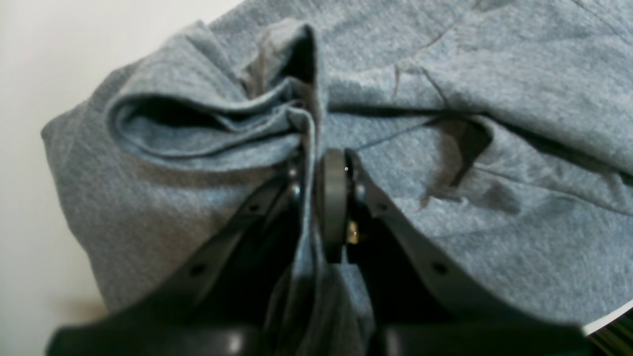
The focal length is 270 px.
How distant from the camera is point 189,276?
60mm

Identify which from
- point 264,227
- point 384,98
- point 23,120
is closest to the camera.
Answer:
point 264,227

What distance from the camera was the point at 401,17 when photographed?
142 mm

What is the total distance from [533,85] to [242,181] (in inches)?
5.86

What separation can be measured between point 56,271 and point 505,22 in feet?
1.042

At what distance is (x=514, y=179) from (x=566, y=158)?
0.100 feet

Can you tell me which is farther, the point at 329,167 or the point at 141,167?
the point at 141,167

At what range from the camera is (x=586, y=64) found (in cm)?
12.9

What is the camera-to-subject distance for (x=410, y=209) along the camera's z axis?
0.422ft

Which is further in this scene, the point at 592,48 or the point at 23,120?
the point at 23,120

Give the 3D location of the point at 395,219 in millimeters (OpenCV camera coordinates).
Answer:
(22, 11, 80)

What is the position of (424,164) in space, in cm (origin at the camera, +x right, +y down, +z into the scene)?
(5.1, -0.8, 13.3)

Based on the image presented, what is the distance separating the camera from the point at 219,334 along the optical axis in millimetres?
38

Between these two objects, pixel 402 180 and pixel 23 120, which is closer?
pixel 402 180

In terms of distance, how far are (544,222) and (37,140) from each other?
320mm

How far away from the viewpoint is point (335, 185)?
9.7cm

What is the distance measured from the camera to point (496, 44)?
134mm

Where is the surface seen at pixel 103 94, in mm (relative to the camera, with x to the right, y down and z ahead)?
(-115, -46, 141)

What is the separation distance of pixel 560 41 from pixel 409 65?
8.0 cm

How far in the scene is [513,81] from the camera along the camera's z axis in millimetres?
126

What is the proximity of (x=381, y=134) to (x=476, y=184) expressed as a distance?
0.050 meters

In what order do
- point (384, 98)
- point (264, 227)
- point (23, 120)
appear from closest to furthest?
point (264, 227) < point (384, 98) < point (23, 120)

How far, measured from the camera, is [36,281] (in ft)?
0.624
